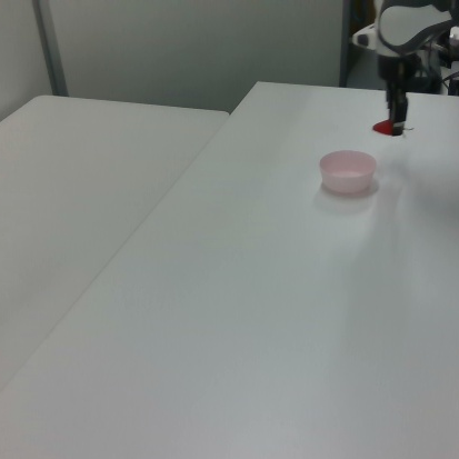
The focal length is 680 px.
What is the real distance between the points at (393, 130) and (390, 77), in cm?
12.3
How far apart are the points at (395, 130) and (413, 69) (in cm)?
13.0
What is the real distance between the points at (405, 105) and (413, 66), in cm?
7.6
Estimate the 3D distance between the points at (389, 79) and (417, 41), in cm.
19.2
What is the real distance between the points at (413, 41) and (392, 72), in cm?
17.9
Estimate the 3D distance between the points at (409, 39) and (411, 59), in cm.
17.7
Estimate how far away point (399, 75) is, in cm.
132.0
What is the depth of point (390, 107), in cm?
137.7
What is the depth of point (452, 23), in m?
1.082
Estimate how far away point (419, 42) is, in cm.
114.2
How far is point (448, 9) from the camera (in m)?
1.072
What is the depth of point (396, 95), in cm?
134.3
